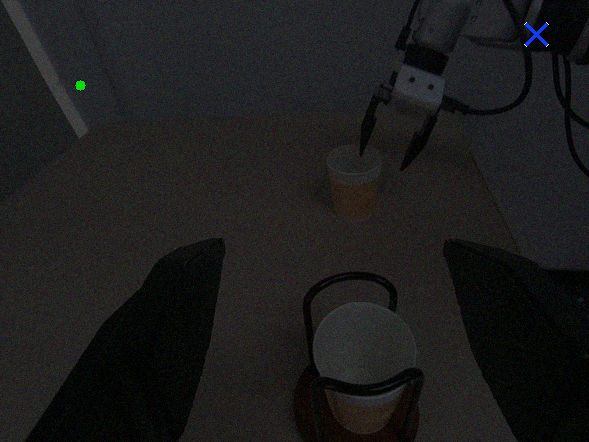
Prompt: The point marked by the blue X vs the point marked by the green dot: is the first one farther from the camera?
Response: No.

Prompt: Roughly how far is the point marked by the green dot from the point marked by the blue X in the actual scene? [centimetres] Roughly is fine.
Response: 106 cm.

